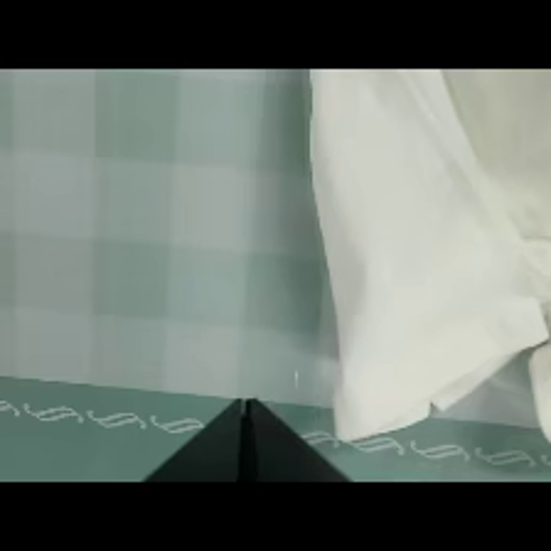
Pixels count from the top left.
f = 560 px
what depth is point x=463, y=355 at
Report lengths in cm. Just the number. 30
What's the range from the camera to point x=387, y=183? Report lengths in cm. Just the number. 28
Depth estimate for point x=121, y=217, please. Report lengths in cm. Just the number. 29
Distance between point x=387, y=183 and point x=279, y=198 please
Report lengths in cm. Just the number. 5
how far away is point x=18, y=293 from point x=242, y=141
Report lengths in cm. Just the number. 15
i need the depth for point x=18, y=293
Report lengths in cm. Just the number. 31
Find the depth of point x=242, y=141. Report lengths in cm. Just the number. 28
